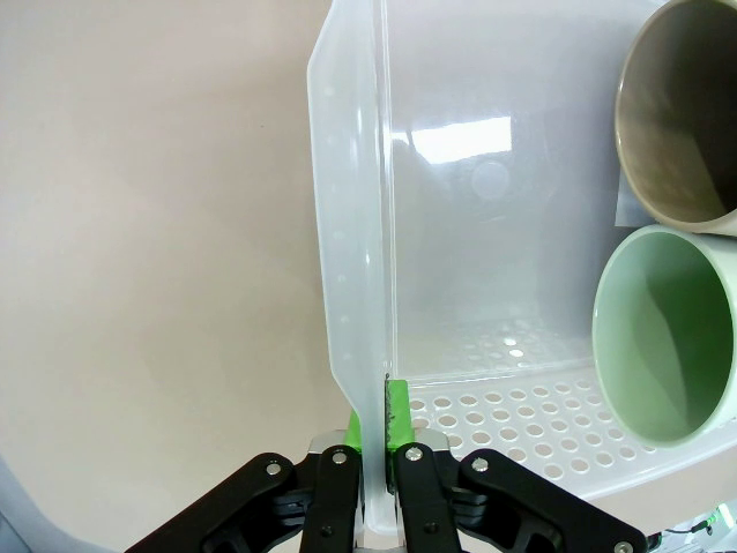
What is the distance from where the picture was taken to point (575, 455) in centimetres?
16.1

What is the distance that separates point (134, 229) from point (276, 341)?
0.096m

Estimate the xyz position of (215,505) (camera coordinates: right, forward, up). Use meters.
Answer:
(-0.034, 0.080, -0.051)

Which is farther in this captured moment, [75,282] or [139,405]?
[139,405]

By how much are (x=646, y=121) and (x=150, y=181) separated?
0.792 ft

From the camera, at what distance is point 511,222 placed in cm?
18.8

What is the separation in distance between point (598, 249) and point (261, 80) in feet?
0.601

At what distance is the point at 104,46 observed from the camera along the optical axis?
15.8 centimetres

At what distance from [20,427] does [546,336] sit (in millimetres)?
423

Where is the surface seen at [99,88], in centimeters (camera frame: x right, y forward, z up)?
(-13.6, 16.6, 9.6)

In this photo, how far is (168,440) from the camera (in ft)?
0.801

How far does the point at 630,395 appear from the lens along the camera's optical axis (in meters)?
0.158

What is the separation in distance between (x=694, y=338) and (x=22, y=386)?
1.454ft

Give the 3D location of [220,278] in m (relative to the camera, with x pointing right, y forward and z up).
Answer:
(-0.074, 0.201, -0.001)

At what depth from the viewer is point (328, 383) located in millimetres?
220

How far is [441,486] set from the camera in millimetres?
88

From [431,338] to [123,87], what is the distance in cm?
20.3

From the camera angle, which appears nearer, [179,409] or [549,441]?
[549,441]

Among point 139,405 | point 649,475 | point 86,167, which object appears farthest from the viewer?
point 139,405

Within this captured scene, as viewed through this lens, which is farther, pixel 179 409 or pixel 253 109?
pixel 179 409

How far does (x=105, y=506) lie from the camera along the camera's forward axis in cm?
28.6

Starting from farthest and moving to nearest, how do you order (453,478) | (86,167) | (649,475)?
(86,167), (649,475), (453,478)

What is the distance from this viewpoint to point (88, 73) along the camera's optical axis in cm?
16.3
